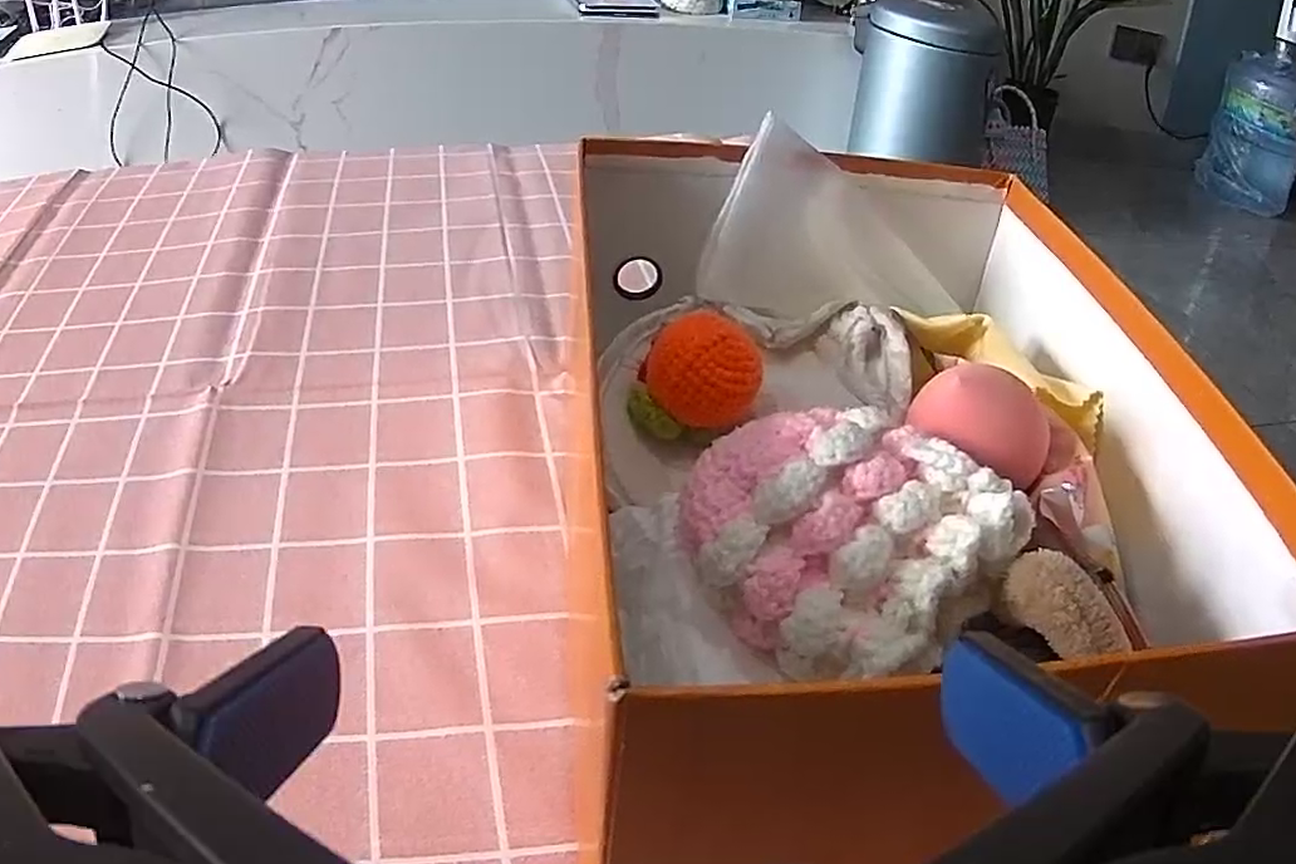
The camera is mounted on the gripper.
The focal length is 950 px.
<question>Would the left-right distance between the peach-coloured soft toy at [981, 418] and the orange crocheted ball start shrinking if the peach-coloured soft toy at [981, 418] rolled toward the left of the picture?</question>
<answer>yes</answer>
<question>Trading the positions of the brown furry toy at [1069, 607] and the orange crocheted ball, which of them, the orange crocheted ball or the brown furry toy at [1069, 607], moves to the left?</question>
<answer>the brown furry toy</answer>
